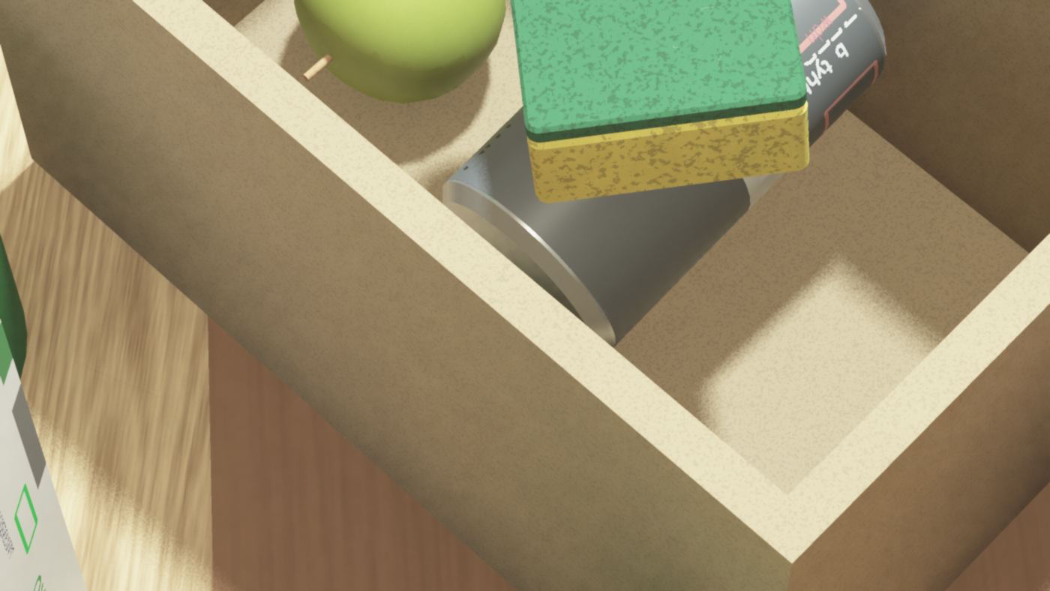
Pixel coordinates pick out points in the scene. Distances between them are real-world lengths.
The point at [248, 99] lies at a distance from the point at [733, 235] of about 220 mm.
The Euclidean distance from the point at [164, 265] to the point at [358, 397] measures 91 mm.
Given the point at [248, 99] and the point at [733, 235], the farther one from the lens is the point at [733, 235].
